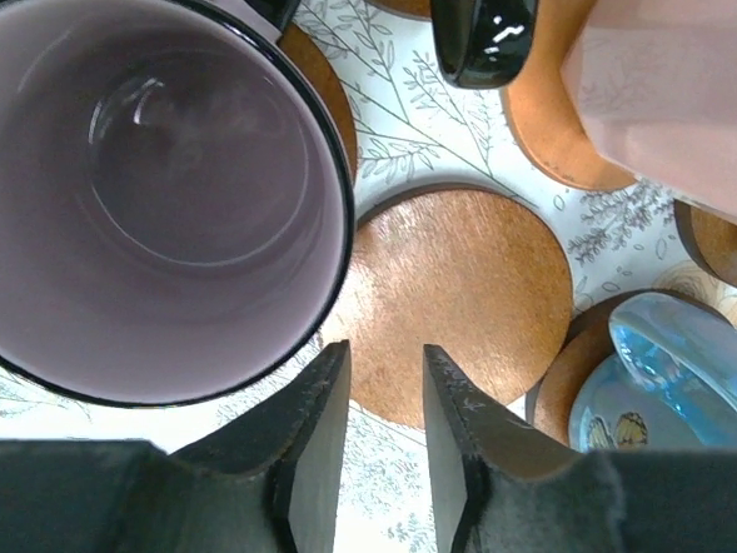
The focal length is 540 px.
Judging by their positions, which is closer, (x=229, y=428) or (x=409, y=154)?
(x=229, y=428)

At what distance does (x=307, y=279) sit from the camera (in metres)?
0.135

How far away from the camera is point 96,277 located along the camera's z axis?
0.153 metres

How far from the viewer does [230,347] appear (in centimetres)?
13.8

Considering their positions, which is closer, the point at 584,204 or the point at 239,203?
the point at 239,203

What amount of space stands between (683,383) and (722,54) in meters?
0.131

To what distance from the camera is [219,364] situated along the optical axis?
0.132m

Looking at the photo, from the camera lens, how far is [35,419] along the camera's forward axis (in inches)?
9.08

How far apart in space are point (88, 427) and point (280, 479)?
0.209 metres

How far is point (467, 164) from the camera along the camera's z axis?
8.43 inches

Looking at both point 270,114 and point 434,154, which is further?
point 434,154

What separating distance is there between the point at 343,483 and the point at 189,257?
0.140 m

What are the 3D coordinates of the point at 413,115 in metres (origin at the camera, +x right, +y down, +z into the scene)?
(0.017, -0.061, 0.205)

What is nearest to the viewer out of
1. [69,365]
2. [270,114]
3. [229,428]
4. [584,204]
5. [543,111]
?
[229,428]

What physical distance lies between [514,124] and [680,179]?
0.079m

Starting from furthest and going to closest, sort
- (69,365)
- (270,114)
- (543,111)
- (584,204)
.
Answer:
(584,204) → (543,111) → (270,114) → (69,365)

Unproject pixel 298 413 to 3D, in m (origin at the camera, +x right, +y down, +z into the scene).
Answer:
(-0.012, 0.024, 0.094)

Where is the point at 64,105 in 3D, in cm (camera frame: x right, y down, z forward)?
(-8.0, -4.5, 14.5)

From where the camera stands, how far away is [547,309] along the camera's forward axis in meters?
0.227

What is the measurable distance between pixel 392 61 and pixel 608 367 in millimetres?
154

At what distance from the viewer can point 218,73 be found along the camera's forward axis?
0.573ft

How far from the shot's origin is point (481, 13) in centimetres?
11.6

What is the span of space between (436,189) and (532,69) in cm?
5.6
